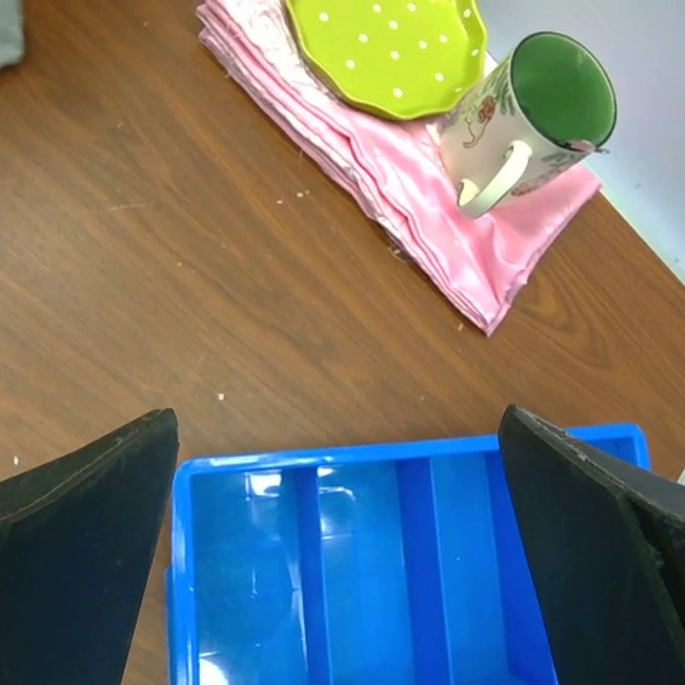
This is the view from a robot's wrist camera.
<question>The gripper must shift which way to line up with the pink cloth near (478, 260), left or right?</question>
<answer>Right.</answer>
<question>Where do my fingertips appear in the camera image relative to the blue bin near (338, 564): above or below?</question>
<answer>Above.</answer>
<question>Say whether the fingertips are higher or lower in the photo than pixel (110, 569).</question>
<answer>Higher.</answer>
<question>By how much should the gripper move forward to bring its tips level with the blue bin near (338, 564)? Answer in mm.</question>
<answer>63 mm.</answer>
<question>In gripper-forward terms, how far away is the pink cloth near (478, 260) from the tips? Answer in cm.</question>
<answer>29.2 cm.</answer>
